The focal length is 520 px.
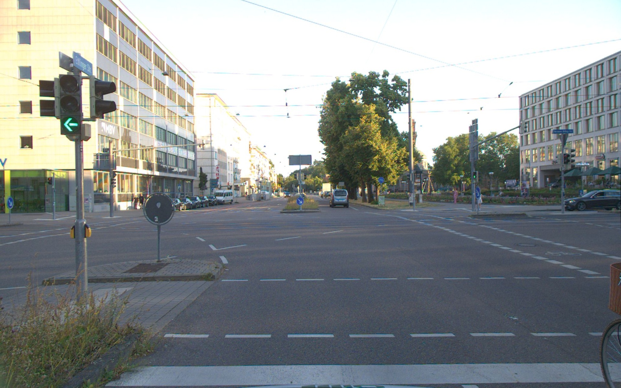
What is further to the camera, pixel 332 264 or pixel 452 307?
pixel 332 264

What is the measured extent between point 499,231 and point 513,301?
12.3 meters

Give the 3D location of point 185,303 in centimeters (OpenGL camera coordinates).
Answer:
(-185, -152, -745)

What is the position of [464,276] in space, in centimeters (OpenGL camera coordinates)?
(290, -158, -1012)

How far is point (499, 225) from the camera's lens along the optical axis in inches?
841

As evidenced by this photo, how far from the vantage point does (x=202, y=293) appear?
8.27 meters

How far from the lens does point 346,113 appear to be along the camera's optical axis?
75056mm

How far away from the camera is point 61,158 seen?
5224cm

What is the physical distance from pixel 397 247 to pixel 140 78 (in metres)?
60.0

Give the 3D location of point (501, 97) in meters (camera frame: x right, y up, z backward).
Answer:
(8.27, 3.97, -23.23)

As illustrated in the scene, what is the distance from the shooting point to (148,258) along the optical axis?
523 inches

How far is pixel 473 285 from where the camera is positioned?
29.8 feet

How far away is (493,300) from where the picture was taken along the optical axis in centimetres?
782

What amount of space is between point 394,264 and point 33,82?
5163 centimetres

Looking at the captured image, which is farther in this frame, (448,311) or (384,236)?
(384,236)

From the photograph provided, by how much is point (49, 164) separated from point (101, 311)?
2106 inches

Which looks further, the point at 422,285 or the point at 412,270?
the point at 412,270

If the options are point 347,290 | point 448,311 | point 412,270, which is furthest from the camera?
point 412,270

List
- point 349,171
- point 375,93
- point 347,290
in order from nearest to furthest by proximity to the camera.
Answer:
point 347,290 < point 375,93 < point 349,171

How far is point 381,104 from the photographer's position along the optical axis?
63.9 meters

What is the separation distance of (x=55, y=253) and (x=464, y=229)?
46.3ft

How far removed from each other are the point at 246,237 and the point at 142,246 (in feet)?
11.8

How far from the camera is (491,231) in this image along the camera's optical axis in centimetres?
1902
